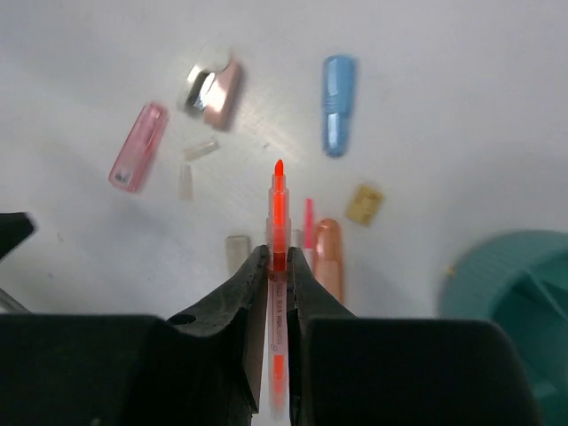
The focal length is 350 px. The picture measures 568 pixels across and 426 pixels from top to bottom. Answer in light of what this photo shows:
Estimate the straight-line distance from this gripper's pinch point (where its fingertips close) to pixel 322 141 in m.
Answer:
0.184

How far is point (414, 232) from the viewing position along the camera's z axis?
313mm

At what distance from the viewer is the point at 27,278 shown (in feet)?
1.131

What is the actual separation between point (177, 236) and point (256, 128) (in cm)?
12.6

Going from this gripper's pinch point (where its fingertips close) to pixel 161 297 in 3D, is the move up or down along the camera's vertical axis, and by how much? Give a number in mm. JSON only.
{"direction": "down", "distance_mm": 66}

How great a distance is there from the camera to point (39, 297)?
0.346 m

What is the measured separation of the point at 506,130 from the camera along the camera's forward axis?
300mm

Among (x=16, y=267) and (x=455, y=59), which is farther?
(x=16, y=267)

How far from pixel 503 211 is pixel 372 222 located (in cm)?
11.6

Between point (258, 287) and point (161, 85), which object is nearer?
point (258, 287)

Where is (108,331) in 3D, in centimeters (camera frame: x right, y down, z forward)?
(-1.8, 1.2, 3.3)

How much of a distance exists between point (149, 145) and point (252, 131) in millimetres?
95

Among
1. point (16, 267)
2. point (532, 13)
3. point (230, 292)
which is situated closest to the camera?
point (230, 292)

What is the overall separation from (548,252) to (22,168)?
444mm

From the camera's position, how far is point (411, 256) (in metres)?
0.316

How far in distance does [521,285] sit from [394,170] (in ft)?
0.431

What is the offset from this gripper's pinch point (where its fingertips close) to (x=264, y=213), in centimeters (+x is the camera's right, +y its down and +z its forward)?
(-1.9, -1.6, 17.3)

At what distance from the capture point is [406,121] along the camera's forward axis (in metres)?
0.306

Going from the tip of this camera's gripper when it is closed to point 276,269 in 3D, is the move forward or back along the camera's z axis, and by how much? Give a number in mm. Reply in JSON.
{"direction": "back", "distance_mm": 26}

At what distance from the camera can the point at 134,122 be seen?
0.322 meters

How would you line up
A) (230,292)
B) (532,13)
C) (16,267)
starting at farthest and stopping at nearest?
(16,267)
(532,13)
(230,292)

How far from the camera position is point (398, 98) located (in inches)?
11.98

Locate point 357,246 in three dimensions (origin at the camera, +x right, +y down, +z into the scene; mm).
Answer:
(60, 33, 318)

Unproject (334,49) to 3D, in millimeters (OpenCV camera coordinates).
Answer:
(37, -141, 304)

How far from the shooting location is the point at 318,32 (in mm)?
304

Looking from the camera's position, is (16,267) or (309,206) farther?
(16,267)

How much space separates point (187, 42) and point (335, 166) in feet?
0.573
